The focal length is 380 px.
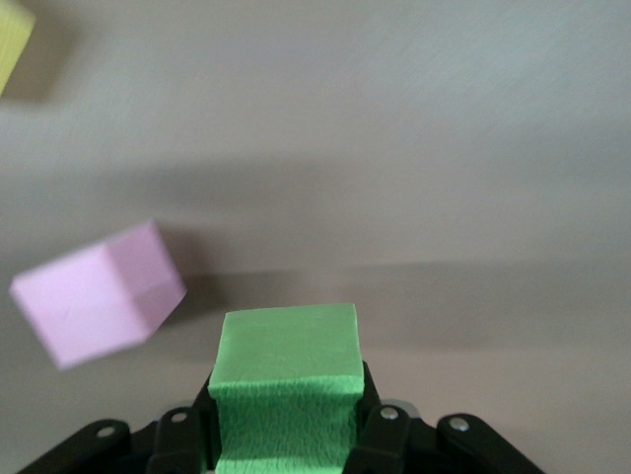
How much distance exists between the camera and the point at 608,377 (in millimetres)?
272

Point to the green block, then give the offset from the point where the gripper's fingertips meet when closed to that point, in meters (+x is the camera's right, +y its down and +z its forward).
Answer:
(287,379), offset (0.001, -0.015, -0.043)

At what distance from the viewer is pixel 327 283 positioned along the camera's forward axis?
264 millimetres

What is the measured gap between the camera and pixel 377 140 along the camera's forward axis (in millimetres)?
235

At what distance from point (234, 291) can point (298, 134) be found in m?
0.117

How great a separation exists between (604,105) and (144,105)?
0.277 metres

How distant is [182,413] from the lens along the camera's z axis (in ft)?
0.378

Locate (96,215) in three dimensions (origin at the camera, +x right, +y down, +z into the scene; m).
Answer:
(-0.152, -0.016, 0.259)

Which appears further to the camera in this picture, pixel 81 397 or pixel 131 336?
pixel 81 397

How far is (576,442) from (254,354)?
292 mm

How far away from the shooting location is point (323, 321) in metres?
0.157

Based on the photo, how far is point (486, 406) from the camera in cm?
28.5

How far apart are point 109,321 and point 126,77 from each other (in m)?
0.147

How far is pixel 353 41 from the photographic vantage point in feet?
0.722

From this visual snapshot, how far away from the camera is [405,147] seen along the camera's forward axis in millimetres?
235

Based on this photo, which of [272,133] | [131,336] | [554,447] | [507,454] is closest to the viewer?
[507,454]

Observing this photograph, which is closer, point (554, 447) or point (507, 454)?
point (507, 454)

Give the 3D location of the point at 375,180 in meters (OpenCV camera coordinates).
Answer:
(0.036, -0.037, 0.242)
